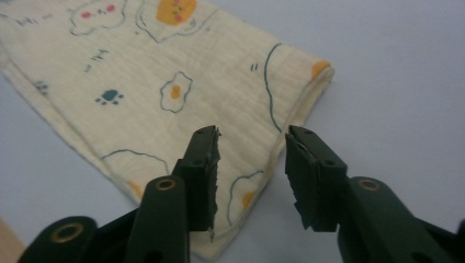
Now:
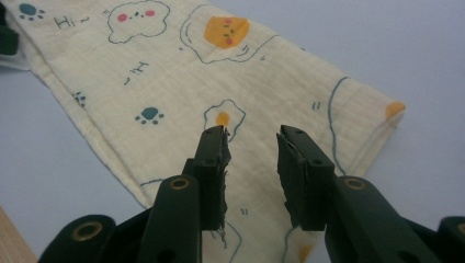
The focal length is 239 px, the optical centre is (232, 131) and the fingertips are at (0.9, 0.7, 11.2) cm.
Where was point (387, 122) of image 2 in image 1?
[314, 80]
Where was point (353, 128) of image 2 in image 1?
[286, 89]
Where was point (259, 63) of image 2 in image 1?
[204, 33]
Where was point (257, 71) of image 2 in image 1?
[202, 41]
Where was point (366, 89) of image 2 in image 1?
[296, 53]
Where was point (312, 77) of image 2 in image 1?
[250, 42]
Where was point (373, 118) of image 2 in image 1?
[301, 79]
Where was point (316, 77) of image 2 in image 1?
[254, 42]
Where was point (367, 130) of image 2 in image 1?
[297, 90]
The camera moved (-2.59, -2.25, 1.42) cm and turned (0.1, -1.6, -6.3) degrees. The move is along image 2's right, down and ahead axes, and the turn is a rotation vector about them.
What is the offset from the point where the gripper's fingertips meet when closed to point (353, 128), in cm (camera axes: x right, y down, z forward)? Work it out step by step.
Match in image 1: (286, 89)
Lens distortion: small
Without the rotation = (286, 89) rotated by (-0.1, 1.6, 6.3) degrees = (297, 96)
Parallax in x = 297 - 353 = -56 px
Pixels from centre = 297 - 232 = 65 px
Depth = (focal length * move right - pixels from centre * move ahead) / parallax = (239 * (-2.59) - 65 * 1.42) / (-56) = (-619.01 - 92.3) / (-56) = -711.31 / (-56) = 12.7 cm
Right of the camera = (x - centre x) * depth / focal length = (353 - 232) * 12.7 / 239 = 6.4 cm
Down from the camera = (y - centre y) * depth / focal length = (128 - 131) * 12.7 / 239 = -0.2 cm
Offset = (right, down, depth) - fingertips = (6.4, -0.2, 12.7) - (0.9, 0.7, 11.2) = (5.5, -0.9, 1.5) cm
Between the fingers? no
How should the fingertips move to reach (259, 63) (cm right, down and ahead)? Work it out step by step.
Match in image 1: (204, 33)
Lens distortion: small
Without the rotation = (204, 33) rotated by (-0.1, 1.6, 6.3) degrees = (222, 32)
Parallax in x = 222 - 259 = -37 px
Pixels from centre = 222 - 232 = -10 px
Depth = (focal length * move right - pixels from centre * move ahead) / parallax = (239 * (-2.59) - (-10) * 1.42) / (-37) = (-619.01 - (-14.2)) / (-37) = -604.81 / (-37) = 16.3 cm
Right of the camera = (x - centre x) * depth / focal length = (259 - 232) * 16.3 / 239 = 1.8 cm
Down from the camera = (y - centre y) * depth / focal length = (63 - 131) * 16.3 / 239 = -4.6 cm
Offset = (right, down, depth) - fingertips = (1.8, -4.6, 16.3) - (0.9, 0.7, 11.2) = (0.9, -5.3, 5.1) cm
Between the fingers? no
